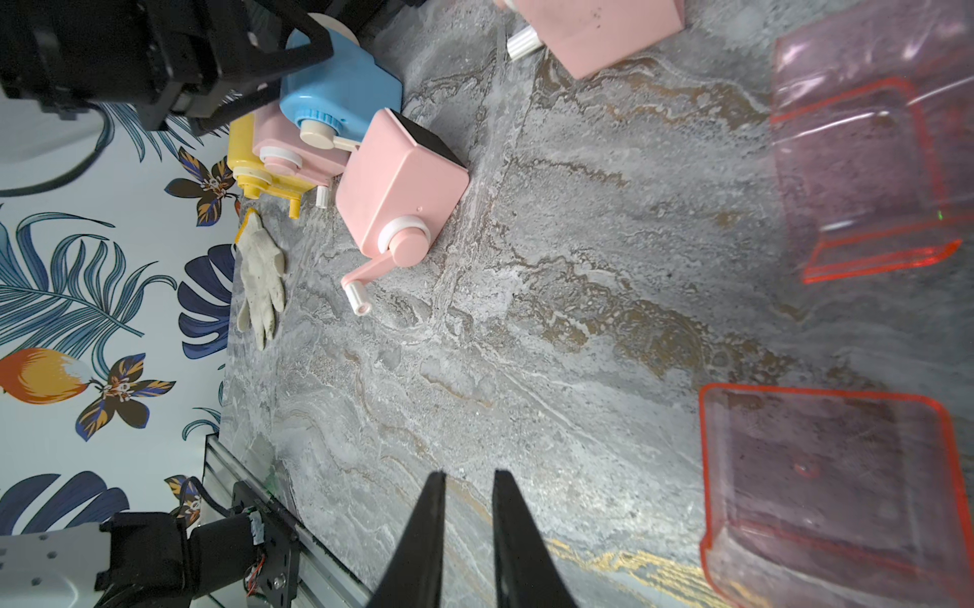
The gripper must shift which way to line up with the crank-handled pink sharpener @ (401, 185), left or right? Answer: Left
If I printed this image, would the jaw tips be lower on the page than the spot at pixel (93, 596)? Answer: No
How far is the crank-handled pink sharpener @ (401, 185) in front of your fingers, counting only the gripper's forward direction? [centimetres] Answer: 15.2 centimetres
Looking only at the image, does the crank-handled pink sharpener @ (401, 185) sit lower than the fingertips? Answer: No
